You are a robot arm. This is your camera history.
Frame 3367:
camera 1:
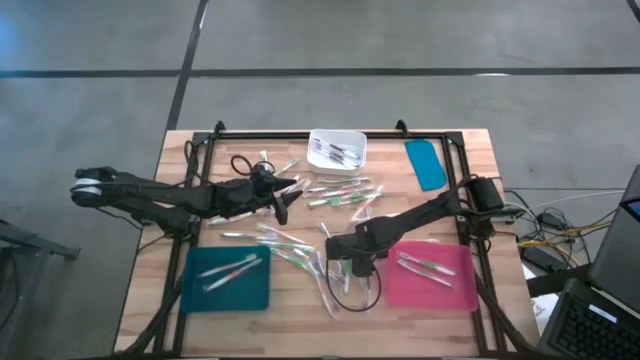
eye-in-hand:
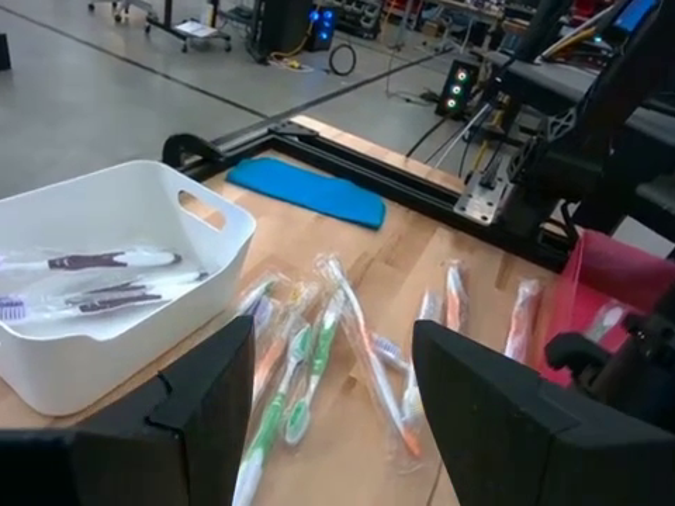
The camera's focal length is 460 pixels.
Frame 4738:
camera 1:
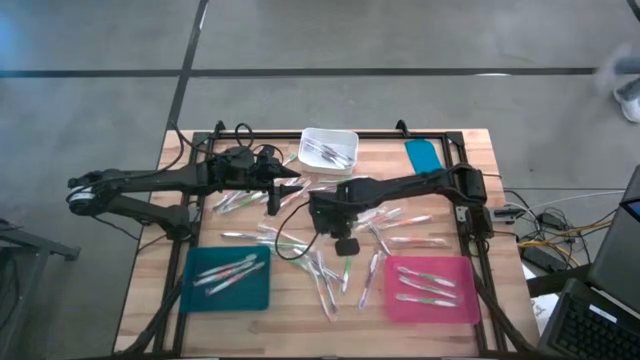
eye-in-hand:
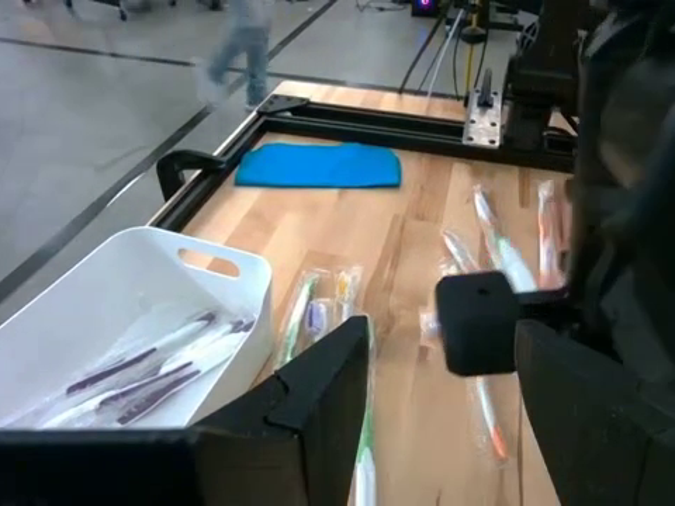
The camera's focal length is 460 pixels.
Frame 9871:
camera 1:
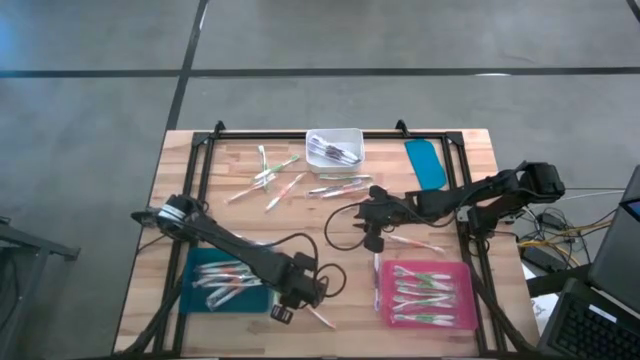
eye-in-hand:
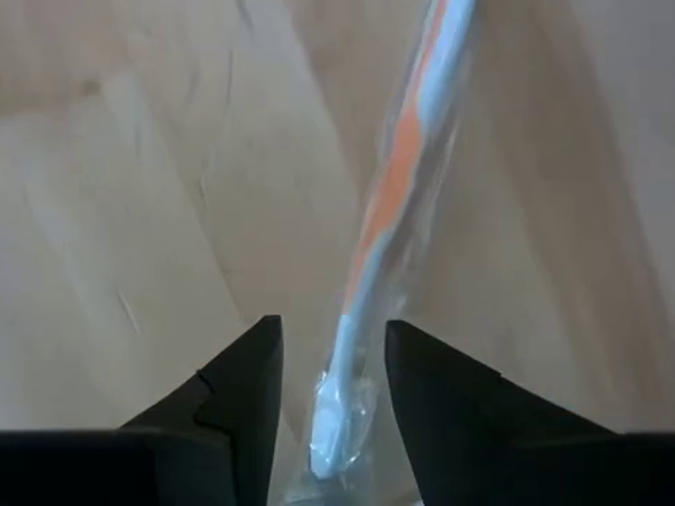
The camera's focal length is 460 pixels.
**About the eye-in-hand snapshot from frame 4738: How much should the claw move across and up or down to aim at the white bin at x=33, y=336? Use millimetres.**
254 mm left; 95 mm down.

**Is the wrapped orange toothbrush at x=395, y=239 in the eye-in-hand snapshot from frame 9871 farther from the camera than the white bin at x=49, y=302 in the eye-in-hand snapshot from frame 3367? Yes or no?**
No.

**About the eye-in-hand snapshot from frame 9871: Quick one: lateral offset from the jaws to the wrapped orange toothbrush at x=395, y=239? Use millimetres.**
20 mm right.

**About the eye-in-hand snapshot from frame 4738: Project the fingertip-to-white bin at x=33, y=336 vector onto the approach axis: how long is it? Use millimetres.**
163 mm.

